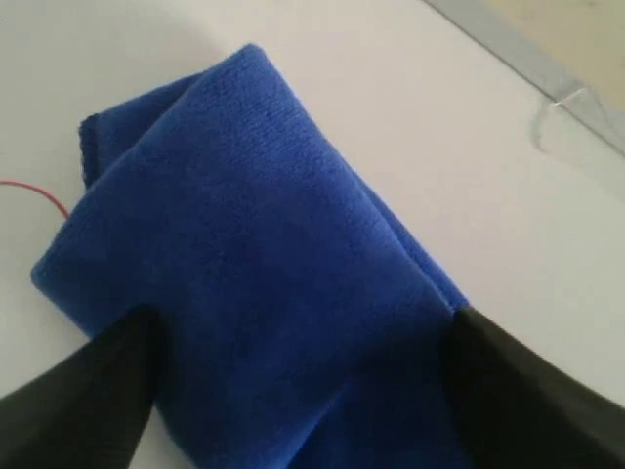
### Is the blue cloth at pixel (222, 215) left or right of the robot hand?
Left, that's it.

